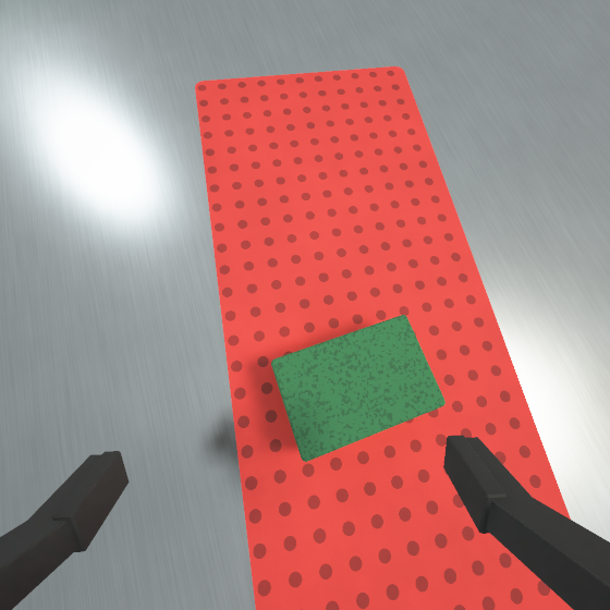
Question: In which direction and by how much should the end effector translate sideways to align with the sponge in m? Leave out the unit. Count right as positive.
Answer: +0.038

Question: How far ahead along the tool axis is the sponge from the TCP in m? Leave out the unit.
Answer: 0.077

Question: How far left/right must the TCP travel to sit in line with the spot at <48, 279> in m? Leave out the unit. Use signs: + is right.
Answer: -0.183

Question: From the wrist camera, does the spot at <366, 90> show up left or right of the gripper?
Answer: right

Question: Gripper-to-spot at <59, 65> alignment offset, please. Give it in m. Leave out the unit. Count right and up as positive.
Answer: (-0.221, +0.207)

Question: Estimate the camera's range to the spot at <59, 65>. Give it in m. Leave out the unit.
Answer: 0.284

